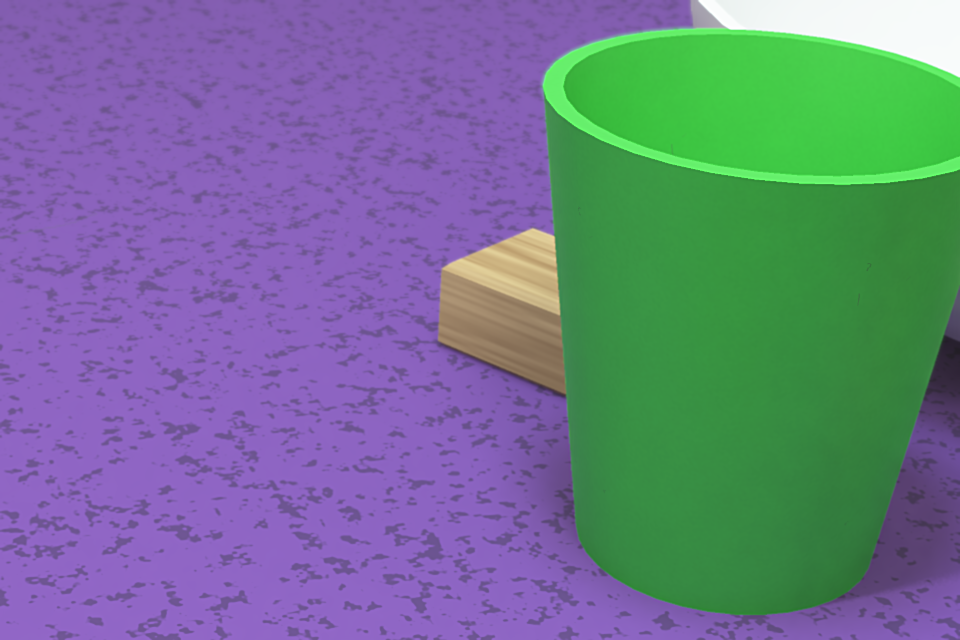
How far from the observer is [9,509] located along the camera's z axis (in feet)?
1.140

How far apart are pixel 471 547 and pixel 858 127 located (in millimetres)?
92

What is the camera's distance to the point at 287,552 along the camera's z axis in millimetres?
340

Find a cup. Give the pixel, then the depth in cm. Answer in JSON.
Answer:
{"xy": [747, 302], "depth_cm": 30.0}

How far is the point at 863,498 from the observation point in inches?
12.84

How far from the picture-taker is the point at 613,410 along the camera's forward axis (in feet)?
1.056

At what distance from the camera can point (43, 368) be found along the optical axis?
39.4 cm

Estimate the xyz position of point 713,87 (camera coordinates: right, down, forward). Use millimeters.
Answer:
(38, -38, 351)

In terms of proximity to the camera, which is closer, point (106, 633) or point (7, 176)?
point (106, 633)

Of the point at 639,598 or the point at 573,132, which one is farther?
the point at 639,598

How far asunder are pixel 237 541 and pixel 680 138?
97 millimetres

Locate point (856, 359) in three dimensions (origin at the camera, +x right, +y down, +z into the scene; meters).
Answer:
(0.054, 0.006, 0.307)

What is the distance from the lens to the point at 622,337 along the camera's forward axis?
31.4 centimetres

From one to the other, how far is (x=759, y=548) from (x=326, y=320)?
124 millimetres

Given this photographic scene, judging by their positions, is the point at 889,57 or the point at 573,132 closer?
the point at 573,132

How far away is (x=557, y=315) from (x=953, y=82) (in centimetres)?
8.9

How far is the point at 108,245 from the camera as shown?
44.6 cm

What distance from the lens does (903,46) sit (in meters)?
0.495
